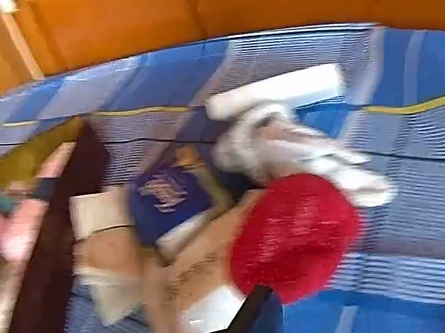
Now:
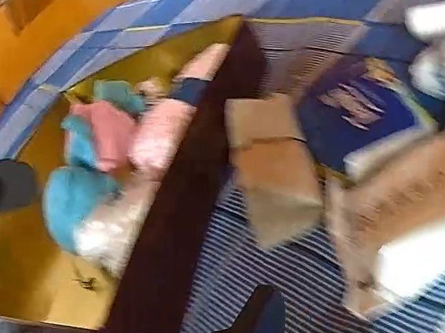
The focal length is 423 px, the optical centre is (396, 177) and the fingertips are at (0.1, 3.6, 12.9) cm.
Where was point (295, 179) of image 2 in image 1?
[125, 262]
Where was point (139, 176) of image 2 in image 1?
[9, 270]
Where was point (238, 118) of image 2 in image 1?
[79, 213]
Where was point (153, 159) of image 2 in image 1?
[18, 255]
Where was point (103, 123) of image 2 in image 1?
out of view
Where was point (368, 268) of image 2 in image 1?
[177, 331]
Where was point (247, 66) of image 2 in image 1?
[89, 162]
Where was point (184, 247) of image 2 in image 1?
[49, 329]
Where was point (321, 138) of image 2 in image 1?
[143, 224]
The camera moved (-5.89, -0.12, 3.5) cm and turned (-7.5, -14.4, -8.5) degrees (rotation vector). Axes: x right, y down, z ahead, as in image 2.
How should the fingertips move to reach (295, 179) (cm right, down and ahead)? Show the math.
Same point in image 1: (125, 262)
Lens distortion: too large to triangulate
Depth by eye ≈ 21.9 cm
Right of the camera = (x − centre x) × depth / focal length = (295 − 396) × 21.9 / 423 = -5.2 cm
Down from the camera = (y − centre y) × depth / focal length = (179 − 177) × 21.9 / 423 = 0.1 cm
Offset = (right, down, depth) − fingertips = (-5.2, 0.1, 21.9) − (0.1, 3.6, 12.9) = (-5.3, -3.5, 9.0) cm
Would the fingertips close on that exact spot? no
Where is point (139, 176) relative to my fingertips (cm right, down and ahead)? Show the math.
Same point in image 1: (9, 270)
Lens distortion: too large to triangulate
Depth by eye ≈ 24.4 cm
Right of the camera ≈ -17.1 cm
Down from the camera ≈ -0.1 cm
Offset = (right, down, depth) − fingertips = (-17.1, -0.1, 24.4) − (0.1, 3.6, 12.9) = (-17.2, -3.7, 11.5) cm
Would the fingertips close on that exact spot? no
